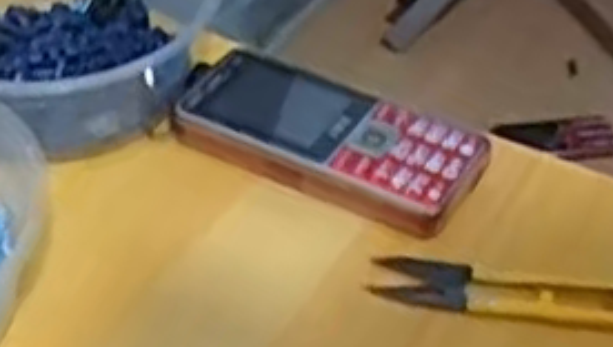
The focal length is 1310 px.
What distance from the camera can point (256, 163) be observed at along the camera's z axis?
1.781 feet

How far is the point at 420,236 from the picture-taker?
51.7 cm

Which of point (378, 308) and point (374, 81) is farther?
point (374, 81)

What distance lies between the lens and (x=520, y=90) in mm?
1533

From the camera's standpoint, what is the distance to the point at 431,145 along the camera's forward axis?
54.0 cm

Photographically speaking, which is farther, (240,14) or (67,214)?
(240,14)

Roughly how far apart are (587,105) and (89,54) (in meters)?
1.016

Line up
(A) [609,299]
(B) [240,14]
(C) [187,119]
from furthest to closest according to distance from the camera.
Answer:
(B) [240,14] > (C) [187,119] > (A) [609,299]

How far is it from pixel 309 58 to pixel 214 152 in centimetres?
100.7

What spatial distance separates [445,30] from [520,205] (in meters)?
1.020

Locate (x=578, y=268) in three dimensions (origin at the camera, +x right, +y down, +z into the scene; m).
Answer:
(0.105, 0.036, 0.500)

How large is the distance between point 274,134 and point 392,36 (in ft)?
3.238

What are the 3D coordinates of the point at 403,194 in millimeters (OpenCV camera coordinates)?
(39, 8, 520)

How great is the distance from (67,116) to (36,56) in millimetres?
52

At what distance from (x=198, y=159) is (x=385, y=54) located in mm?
993

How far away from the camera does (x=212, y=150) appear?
55.2 centimetres

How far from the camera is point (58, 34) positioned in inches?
23.82

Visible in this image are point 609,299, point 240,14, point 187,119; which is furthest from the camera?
point 240,14

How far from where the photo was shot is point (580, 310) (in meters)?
0.489

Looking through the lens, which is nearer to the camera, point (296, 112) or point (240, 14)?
point (296, 112)

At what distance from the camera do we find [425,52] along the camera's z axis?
1.529 meters

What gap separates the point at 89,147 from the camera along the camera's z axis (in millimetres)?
550

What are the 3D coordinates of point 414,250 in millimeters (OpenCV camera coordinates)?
(43, 30, 515)
